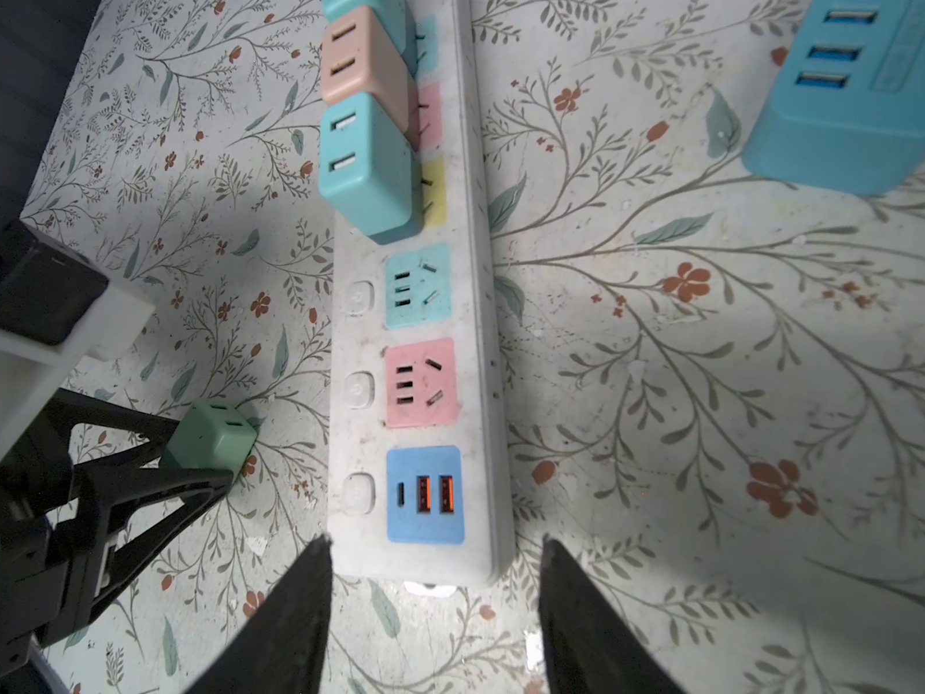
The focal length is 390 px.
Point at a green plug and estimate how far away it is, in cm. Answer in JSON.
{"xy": [208, 445], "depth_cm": 22.2}
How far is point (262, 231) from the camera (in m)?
0.278
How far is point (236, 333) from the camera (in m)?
0.268
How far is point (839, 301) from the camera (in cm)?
13.8
